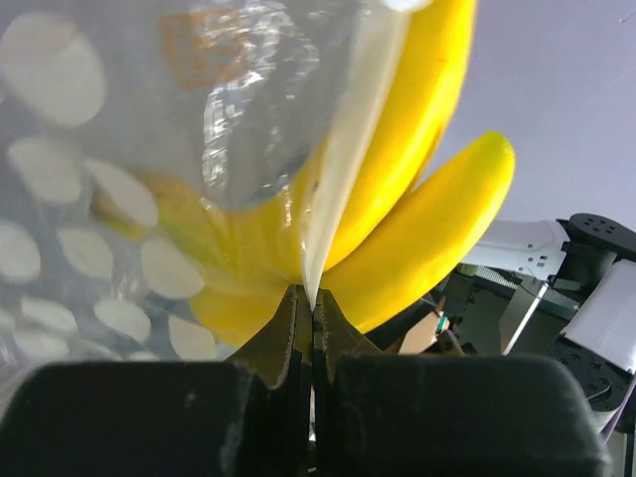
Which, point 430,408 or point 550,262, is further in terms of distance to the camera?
point 550,262

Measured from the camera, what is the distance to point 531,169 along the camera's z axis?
697 millimetres

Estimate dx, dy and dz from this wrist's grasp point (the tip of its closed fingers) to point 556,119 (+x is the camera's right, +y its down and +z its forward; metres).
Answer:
(0.385, -0.212, 0.471)

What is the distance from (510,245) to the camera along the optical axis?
0.457 m

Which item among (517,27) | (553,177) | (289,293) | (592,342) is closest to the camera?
(289,293)

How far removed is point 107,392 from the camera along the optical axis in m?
0.032

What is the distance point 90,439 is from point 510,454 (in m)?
0.032

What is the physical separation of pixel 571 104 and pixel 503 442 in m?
0.714

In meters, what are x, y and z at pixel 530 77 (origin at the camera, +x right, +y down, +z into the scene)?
(0.328, -0.254, 0.599)

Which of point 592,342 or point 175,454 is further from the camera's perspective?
point 592,342

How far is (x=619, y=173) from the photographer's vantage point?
0.621 meters

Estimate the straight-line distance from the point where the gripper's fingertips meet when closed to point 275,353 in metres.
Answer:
0.070

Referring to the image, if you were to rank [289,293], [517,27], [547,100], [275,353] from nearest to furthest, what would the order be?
[275,353]
[289,293]
[517,27]
[547,100]

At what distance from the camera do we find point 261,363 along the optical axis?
0.074 meters

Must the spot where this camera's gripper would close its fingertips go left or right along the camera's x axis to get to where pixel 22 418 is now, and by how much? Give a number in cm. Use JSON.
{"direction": "left", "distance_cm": 2.0}

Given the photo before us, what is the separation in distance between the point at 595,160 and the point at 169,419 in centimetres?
76.9

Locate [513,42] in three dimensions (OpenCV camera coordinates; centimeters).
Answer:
(29.1, -29.8, 57.9)

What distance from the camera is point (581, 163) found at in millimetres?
643

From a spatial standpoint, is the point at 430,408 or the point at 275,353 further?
the point at 275,353

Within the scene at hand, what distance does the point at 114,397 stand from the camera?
0.104ft

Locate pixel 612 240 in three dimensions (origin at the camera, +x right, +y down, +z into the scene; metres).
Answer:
(0.329, 0.000, 0.433)

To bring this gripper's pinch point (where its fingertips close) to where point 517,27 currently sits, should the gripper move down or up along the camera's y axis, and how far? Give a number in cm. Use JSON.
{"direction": "up", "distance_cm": 33.0}

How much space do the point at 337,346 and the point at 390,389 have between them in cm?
5.3

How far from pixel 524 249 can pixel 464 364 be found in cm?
48.2

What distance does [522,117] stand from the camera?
0.646 m

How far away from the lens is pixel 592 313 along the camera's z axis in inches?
14.17
